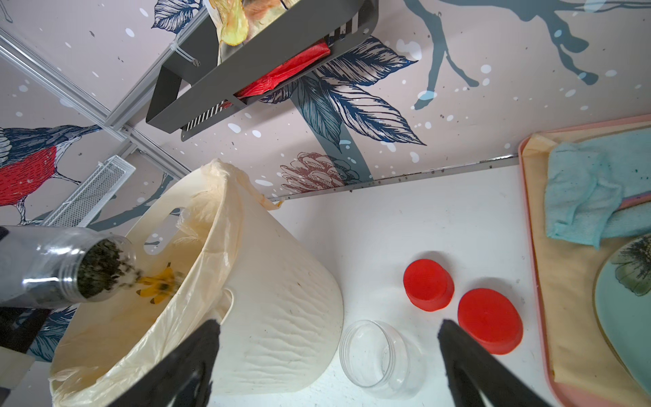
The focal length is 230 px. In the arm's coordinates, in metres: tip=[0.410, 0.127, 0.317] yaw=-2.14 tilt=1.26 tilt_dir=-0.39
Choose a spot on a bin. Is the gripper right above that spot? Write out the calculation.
Bin: at (281, 300)
Where the gripper would land: (444, 400)
Offset right in the image: about -0.136 m
Offset up in the image: about 0.081 m
Image right, in the arm's axes = (cos(yaw), sin(yaw)) = (cos(-2.14), sin(-2.14)) = (-0.539, -0.842)
Image up, in the arm's axes = (-sin(yaw), cos(yaw)) = (0.842, -0.539)
Move = offset right * image right + offset up * image up = -0.136 * (-0.539, -0.842) + 0.081 * (0.842, -0.539) = (0.142, 0.071) m
Goal = tip + move = (0.410, 0.127) + (0.142, 0.071) = (0.552, 0.198) m
Length of the move = sqrt(0.142^2 + 0.071^2) = 0.159 m
Lined up (within 0.02 m)? 0.159 >= 0.02, so no
